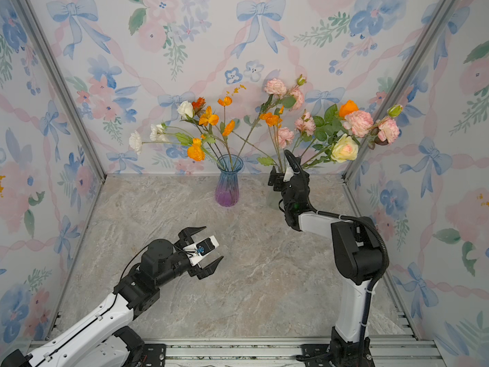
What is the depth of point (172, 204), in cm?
112.5
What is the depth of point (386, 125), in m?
0.679
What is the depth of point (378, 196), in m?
1.054
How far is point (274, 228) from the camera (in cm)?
105.2
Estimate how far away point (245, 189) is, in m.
1.190
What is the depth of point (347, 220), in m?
0.609
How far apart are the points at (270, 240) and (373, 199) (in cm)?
48.4
